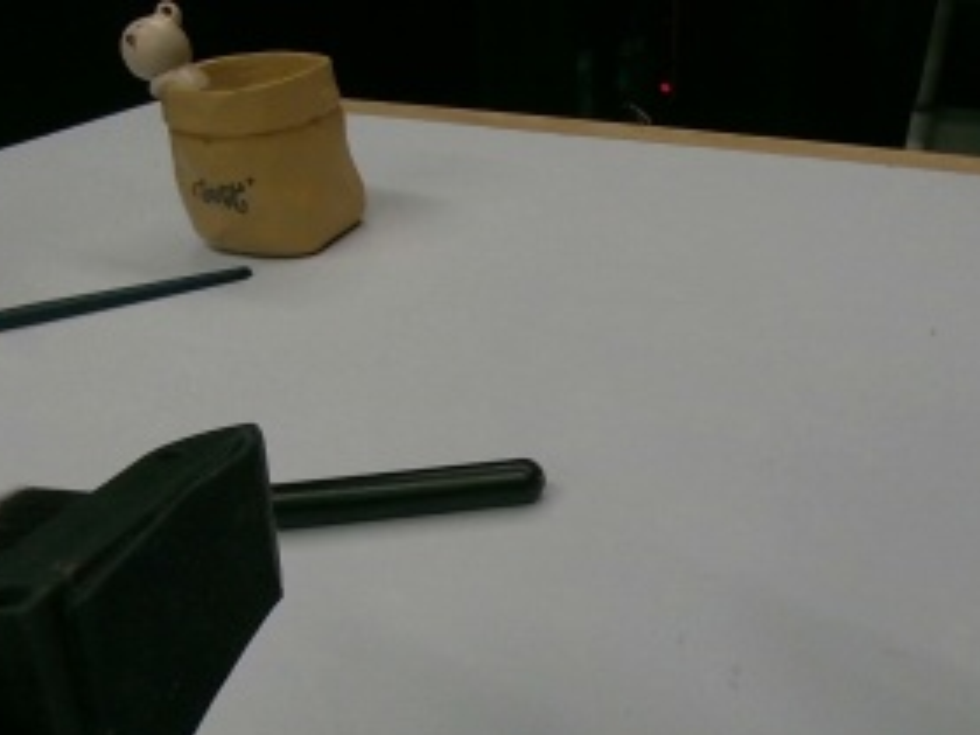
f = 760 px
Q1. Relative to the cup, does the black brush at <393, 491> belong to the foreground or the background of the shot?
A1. The foreground

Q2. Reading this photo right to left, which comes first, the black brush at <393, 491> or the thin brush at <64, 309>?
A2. The black brush

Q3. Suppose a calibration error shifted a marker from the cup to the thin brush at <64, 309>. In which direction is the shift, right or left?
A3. Left

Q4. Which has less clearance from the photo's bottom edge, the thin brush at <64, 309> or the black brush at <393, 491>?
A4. The black brush

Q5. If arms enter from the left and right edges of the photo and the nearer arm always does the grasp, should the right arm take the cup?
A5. No

